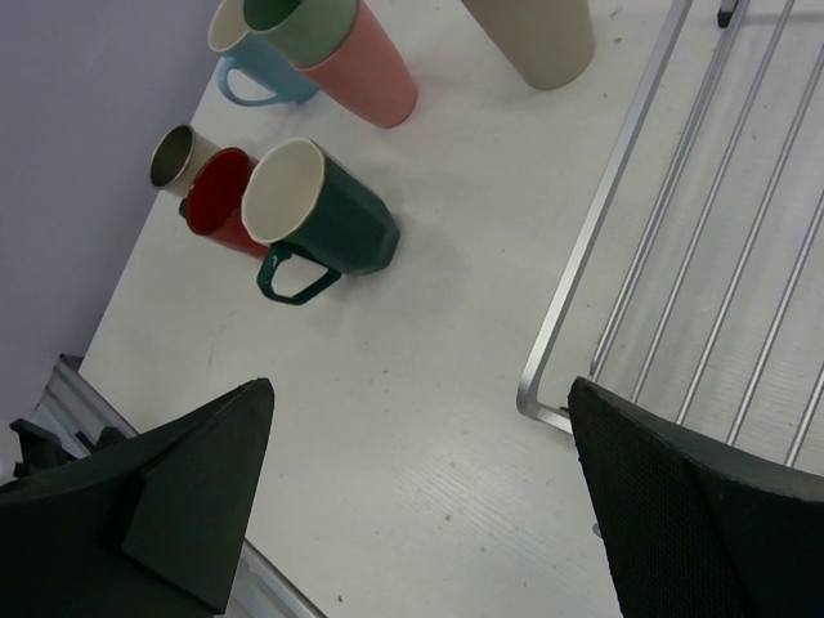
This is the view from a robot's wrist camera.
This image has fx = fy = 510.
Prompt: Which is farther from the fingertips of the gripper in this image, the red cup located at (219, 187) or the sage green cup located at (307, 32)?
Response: the red cup

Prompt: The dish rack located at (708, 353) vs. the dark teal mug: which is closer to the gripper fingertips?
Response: the dish rack

